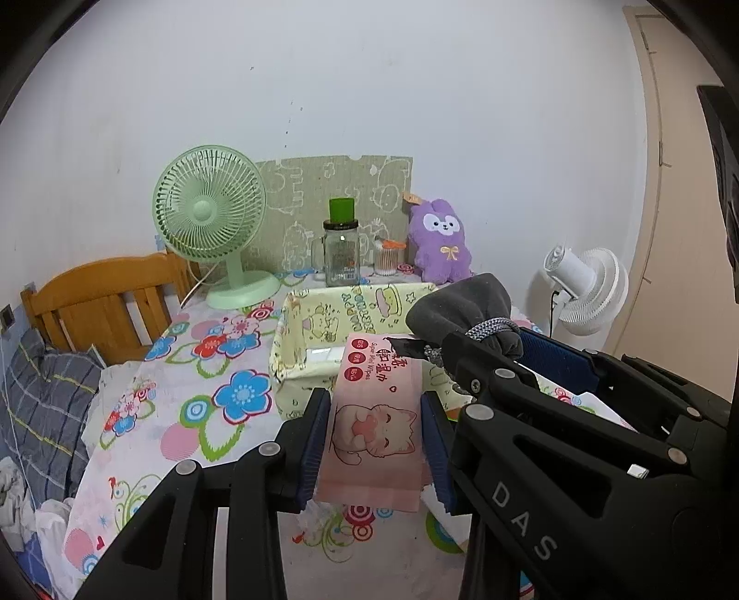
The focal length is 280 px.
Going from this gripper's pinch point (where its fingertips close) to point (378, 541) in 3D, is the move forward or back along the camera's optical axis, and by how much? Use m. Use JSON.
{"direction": "forward", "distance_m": 0.052}

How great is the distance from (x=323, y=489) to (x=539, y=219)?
920 millimetres

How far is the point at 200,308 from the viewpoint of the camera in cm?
52.9

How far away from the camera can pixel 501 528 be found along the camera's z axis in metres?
0.042

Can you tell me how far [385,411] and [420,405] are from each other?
15 mm

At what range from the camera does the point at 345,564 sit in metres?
0.163

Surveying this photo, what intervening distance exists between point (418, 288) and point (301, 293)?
0.152 meters

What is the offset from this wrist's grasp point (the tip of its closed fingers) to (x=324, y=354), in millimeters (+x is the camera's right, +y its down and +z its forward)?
(-65, 8, 249)

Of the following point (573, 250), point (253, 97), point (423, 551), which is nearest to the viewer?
point (423, 551)

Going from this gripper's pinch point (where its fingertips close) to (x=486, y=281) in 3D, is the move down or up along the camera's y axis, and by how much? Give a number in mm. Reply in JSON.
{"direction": "up", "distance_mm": 56}

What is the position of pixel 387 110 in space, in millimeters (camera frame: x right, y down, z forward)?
(36, -501, 531)

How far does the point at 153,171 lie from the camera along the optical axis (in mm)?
478

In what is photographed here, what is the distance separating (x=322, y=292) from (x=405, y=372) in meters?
0.245

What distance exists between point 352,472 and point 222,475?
2.02 inches

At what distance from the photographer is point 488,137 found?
59.0cm

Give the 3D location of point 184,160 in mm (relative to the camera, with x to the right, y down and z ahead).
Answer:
(-310, -267, 334)

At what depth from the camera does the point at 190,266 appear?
592mm

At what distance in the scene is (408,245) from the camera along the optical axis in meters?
0.714

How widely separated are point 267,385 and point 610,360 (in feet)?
1.153

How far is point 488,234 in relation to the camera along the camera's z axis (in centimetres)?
73.6

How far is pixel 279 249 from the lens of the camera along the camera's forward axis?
665mm

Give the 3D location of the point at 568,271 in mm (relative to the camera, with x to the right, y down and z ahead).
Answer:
(541, -142, 639)

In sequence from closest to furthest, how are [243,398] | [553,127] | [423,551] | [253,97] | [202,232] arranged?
[423,551] < [243,398] < [202,232] < [253,97] < [553,127]

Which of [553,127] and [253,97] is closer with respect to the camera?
[253,97]

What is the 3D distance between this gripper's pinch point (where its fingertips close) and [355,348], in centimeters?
2.6

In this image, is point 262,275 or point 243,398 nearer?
point 243,398

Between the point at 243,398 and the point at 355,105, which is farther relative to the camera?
the point at 355,105
